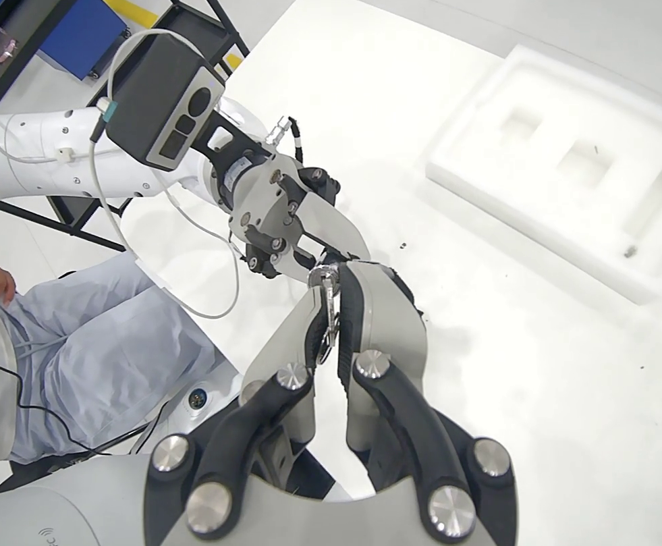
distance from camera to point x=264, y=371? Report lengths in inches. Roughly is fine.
4
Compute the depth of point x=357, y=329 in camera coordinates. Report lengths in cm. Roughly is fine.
10
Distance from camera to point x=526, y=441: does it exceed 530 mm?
No.
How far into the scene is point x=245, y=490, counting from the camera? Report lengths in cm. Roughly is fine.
6
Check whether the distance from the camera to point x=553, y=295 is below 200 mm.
No.
